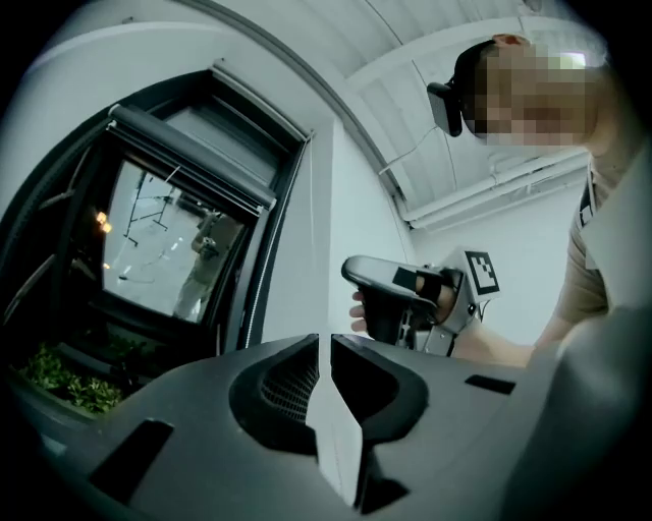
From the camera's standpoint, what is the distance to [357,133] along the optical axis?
109.9 cm

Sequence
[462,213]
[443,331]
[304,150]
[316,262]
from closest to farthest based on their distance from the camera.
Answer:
[443,331] < [316,262] < [304,150] < [462,213]

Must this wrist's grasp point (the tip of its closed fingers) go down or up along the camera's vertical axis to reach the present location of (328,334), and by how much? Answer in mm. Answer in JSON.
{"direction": "down", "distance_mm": 67}

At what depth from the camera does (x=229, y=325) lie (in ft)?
1.118

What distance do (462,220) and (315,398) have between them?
2.076 meters

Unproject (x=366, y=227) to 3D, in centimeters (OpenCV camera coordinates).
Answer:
(13.5, -11.5, 52.7)

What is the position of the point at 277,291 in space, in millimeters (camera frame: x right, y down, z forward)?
(-130, 82, 385)

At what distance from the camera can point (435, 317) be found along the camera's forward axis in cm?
14.4

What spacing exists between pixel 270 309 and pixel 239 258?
0.854 ft

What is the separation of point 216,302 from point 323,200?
0.525m

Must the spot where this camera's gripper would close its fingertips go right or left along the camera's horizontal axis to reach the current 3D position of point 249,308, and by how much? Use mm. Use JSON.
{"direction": "left", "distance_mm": 224}

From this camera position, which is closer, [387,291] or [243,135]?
[387,291]

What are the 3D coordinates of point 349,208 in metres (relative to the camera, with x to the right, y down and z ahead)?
(0.068, -0.161, 0.460)

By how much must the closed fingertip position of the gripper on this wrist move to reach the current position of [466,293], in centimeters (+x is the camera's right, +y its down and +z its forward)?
(13.0, -2.0, 1.2)

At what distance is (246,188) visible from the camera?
0.474 meters

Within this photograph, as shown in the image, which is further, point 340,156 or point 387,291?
point 340,156

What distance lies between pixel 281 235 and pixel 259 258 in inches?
4.25

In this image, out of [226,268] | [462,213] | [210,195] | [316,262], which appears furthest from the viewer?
[462,213]

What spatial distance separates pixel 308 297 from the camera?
0.299 m

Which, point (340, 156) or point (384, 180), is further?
point (384, 180)

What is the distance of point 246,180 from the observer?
0.477 metres

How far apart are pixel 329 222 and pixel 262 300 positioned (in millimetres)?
274

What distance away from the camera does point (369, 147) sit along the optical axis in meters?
1.196

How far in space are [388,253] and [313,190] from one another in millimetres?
407

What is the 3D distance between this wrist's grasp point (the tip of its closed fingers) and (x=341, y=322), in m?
0.171

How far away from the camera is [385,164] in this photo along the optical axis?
1177 millimetres

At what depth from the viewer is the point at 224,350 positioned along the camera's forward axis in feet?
1.013
